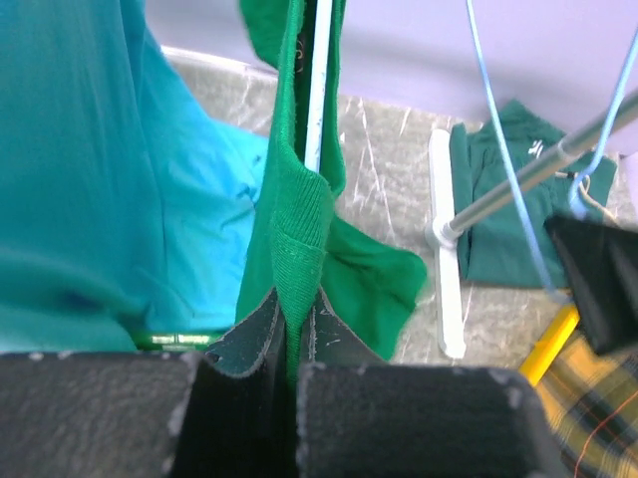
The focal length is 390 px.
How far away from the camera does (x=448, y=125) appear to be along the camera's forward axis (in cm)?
70.9

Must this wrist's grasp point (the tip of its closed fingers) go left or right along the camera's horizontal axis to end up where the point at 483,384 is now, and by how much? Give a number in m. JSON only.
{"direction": "right", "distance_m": 0.020}

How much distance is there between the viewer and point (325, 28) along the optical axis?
0.425 feet

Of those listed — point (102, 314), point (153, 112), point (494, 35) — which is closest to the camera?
point (102, 314)

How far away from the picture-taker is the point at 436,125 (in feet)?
2.30

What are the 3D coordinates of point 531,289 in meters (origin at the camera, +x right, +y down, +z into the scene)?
(0.348, 0.078, 0.629)

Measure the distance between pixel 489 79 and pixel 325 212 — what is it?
2.201 feet

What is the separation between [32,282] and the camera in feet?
0.72

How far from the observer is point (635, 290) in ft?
0.56

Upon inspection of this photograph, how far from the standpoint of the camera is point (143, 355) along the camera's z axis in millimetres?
34

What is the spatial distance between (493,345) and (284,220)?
56.6cm

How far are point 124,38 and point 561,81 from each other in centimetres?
65.9

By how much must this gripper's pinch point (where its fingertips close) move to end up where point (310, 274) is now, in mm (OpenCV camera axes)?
(4, -9, -41)

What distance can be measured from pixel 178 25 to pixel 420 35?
369 millimetres

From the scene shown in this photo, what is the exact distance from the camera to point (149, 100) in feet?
1.69

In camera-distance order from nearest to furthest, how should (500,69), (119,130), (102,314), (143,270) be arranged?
1. (102,314)
2. (119,130)
3. (143,270)
4. (500,69)

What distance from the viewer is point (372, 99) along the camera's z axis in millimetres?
685

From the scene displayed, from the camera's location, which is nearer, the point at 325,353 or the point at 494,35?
the point at 325,353

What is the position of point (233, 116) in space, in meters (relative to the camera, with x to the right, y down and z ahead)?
(-0.130, -0.195, 0.605)

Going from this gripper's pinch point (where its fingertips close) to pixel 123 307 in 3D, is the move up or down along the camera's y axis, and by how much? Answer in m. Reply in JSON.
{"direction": "down", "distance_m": 0.048}

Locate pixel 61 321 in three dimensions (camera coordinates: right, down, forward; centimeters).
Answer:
(-16.5, 5.1, 24.9)

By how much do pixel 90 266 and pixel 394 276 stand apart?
37.4cm

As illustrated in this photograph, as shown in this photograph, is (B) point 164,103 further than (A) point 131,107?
Yes

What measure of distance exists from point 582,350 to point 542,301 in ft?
0.30

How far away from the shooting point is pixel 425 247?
1.989 feet

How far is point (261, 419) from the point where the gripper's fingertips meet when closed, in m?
0.09
